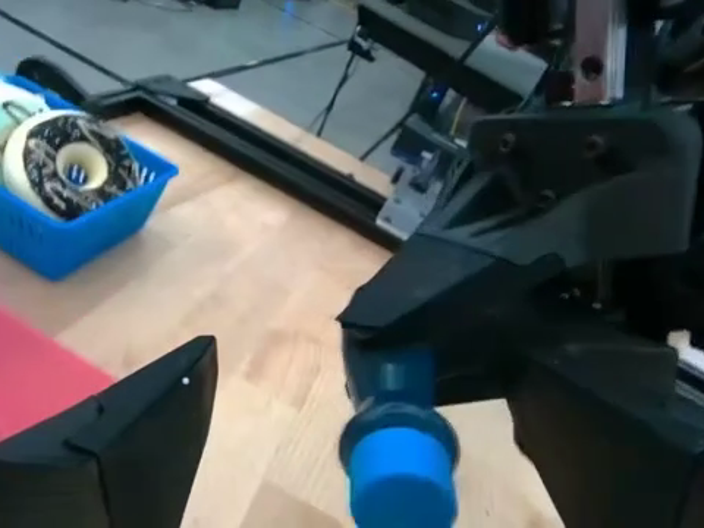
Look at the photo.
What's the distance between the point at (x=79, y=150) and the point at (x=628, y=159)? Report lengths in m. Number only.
0.301
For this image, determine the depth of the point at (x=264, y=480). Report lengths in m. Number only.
0.244
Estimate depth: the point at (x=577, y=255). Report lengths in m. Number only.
0.112
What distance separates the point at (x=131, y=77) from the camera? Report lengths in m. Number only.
2.492
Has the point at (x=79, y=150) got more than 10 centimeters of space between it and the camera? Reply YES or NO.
YES
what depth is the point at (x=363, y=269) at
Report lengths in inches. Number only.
17.2
